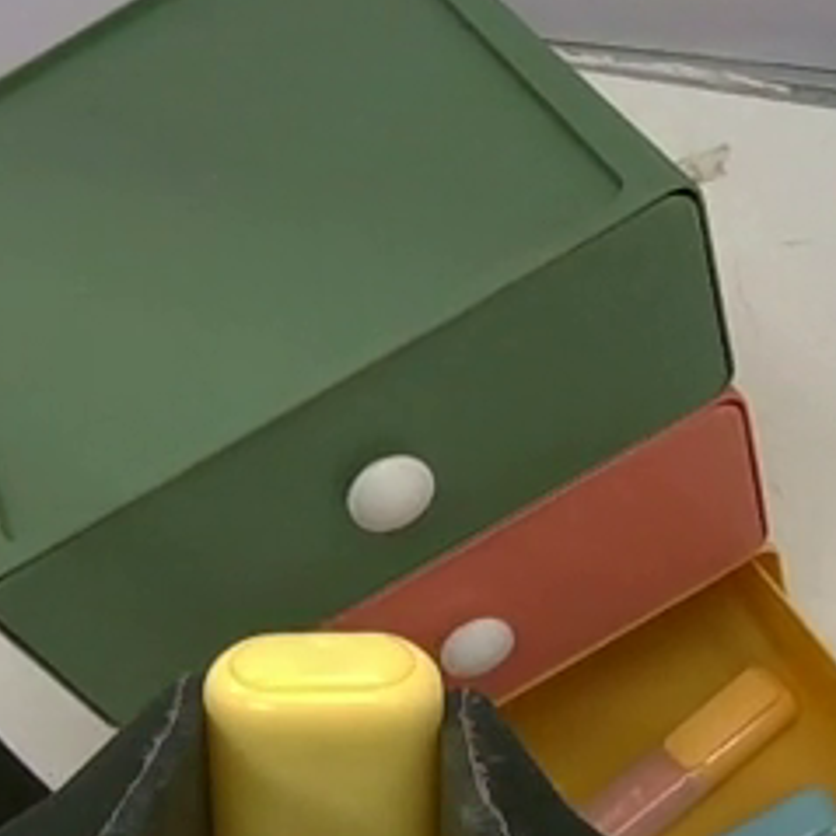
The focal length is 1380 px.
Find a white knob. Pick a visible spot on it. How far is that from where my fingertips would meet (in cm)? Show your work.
Where the fingertips would meet: pixel (327, 727), depth: about 14.9 cm
White knob: pixel (390, 498), depth: about 32.2 cm
Forward = object depth - fingertip depth = 32.2 - 14.9 = 17.3 cm
Right of the fingertips: about 0.7 cm
Down from the fingertips: about -3.4 cm
Distance = sqrt(forward^2 + right^2 + down^2) = sqrt(17.3^2 + 0.7^2 + (-3.4)^2) = 17.6 cm
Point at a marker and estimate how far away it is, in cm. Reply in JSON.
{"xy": [753, 708], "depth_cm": 44.0}
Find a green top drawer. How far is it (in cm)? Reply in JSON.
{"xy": [302, 222], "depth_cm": 34.2}
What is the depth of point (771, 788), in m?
0.440
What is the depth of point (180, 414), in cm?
31.8
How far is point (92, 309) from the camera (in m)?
0.353
